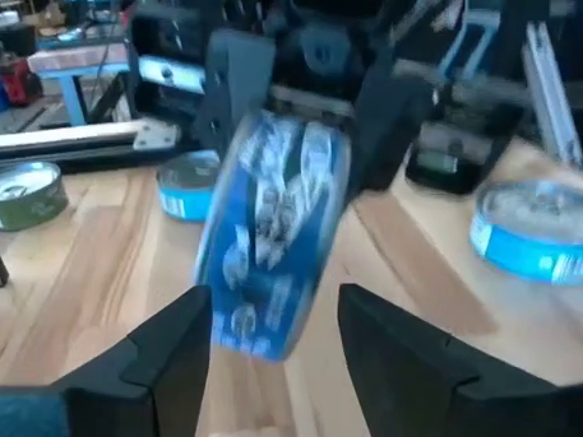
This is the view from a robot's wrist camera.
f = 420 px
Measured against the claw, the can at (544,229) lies right.
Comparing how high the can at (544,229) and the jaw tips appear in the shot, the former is higher.
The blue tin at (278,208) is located 2.8cm from the end effector's fingertips.
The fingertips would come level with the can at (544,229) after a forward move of 16.2cm.
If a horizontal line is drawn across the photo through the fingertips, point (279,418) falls below it.
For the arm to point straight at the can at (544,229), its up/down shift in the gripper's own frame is 3.6cm down.
